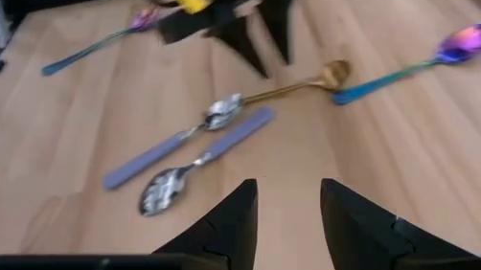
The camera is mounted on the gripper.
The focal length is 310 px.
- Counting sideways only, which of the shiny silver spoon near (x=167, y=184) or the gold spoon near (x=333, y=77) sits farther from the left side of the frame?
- The gold spoon.
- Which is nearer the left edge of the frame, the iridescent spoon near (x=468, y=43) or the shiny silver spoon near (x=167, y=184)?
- The shiny silver spoon.
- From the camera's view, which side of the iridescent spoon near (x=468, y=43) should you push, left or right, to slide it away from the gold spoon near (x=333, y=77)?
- Left.
